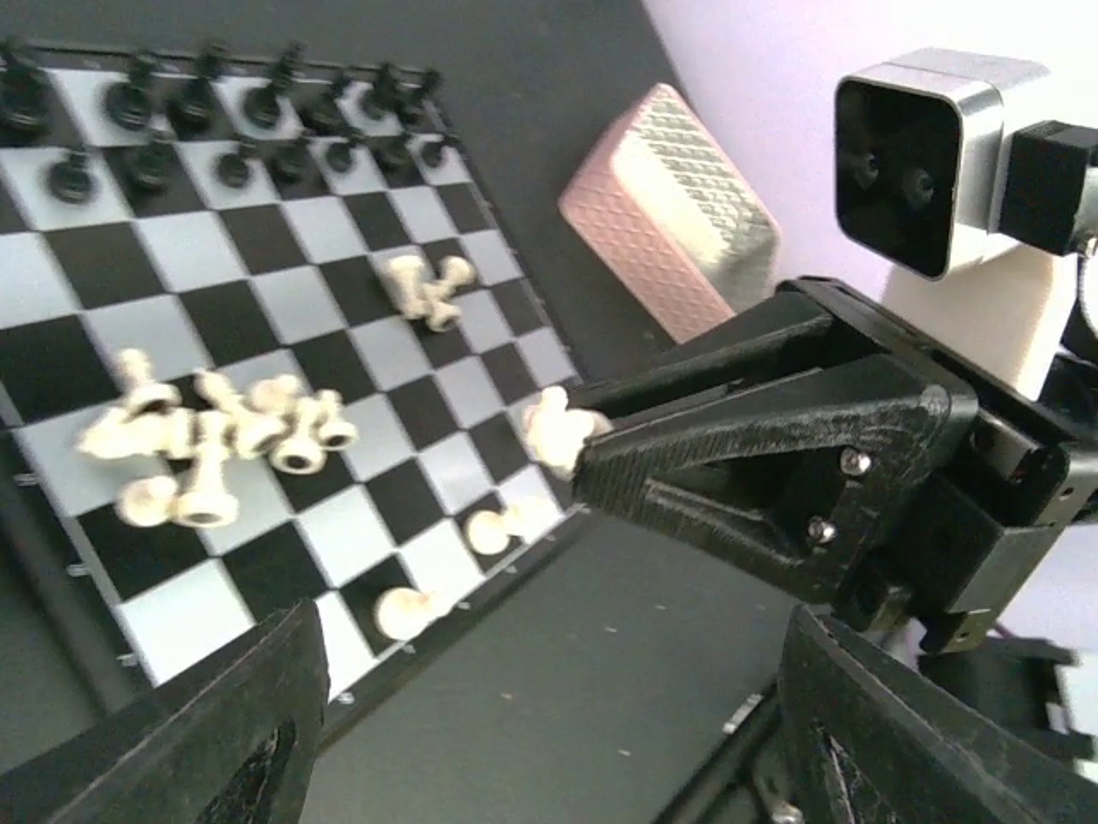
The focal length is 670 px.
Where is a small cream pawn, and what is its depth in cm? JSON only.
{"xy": [146, 498], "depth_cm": 21.4}
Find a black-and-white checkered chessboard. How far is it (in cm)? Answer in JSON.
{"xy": [249, 284], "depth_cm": 27.4}
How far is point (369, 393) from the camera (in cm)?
29.5
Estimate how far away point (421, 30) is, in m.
0.436
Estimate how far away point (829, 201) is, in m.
0.685
